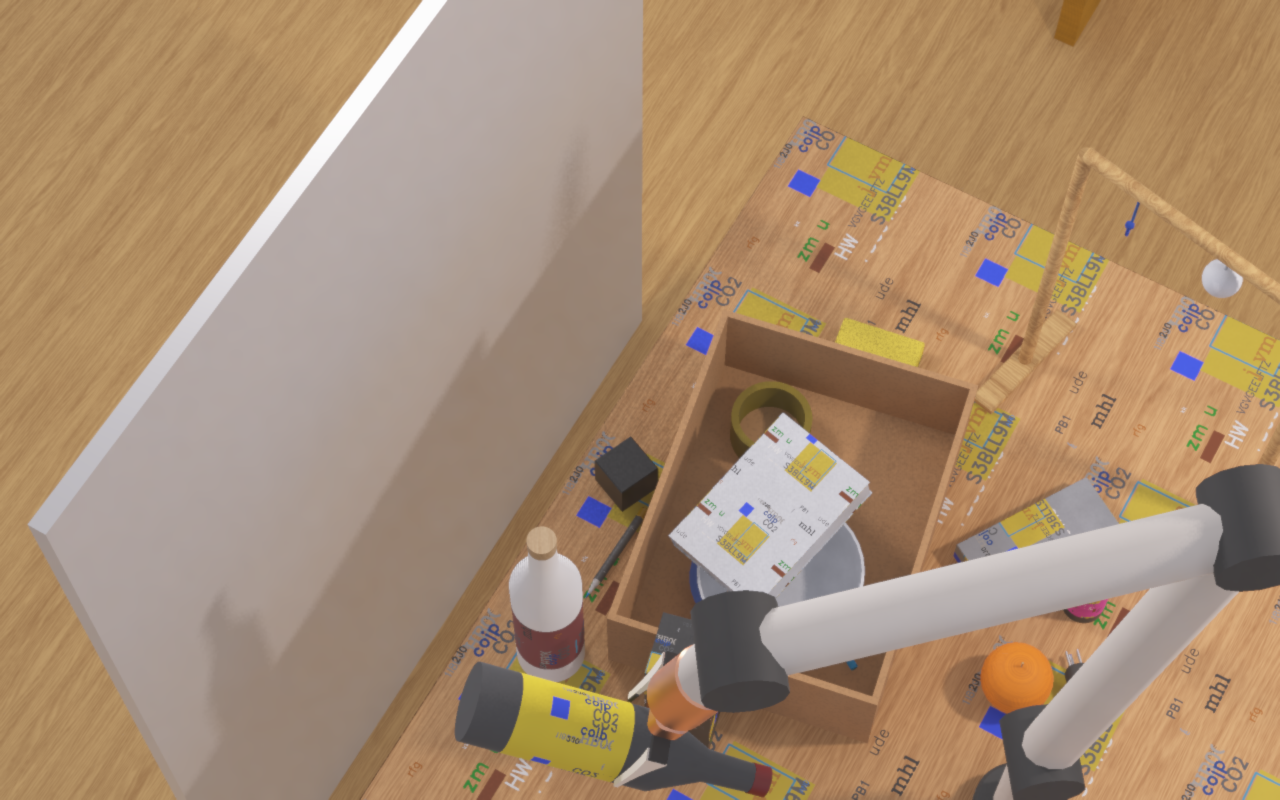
Input: Which of the book seen at (771, 511) and the bottle seen at (586, 733) is at the front, depth-wise? Answer in a sentence.
Output: Of the book seen at (771, 511) and the bottle seen at (586, 733), the lower depth value goes to the bottle.
Input: Find the depth of the pen seen at (618, 549). Answer in a sentence.
Output: Along the camera's viewing axis, the pen seen at (618, 549) is 2.73 metres out.
Input: Farther one, pixel (900, 491) or pixel (600, 409)? Answer in a sentence.
Output: Of the two, pixel (900, 491) and pixel (600, 409), the farther is pixel (600, 409).
Input: What is the direct line distance between the bottle seen at (586, 733) and the book seen at (771, 511)? Answer in a sentence.
Output: A string stretched from the bottle seen at (586, 733) to the book seen at (771, 511) would measure 0.49 metres.
Input: quick q: pixel (731, 333) under 2 metres from the cam? Answer yes or no.
Output: No
Input: If you stretched a string from pixel (900, 491) straight to the pen seen at (618, 549), how long would it be? Answer in a sentence.
Output: Pixel (900, 491) and the pen seen at (618, 549) sit about 0.33 metres from each other.
Input: How much distance separates the camera from pixel (422, 298)? Answer in a sentence.
Output: In this image, the depth of pixel (422, 298) is roughly 2.78 metres.
